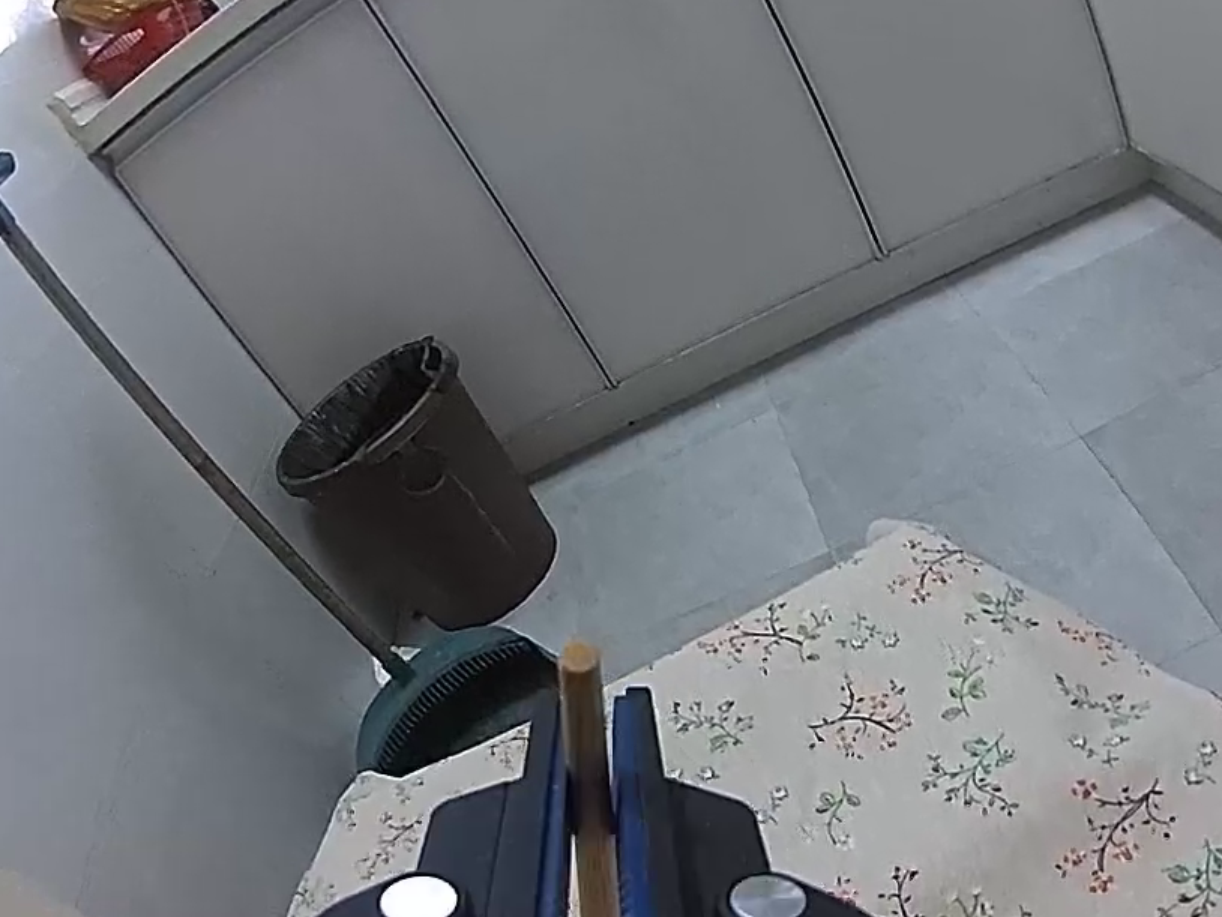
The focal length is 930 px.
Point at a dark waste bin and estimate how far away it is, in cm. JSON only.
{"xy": [404, 473], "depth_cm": 102.3}
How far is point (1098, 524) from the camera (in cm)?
79.6
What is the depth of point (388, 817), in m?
0.59
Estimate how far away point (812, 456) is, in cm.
109.5
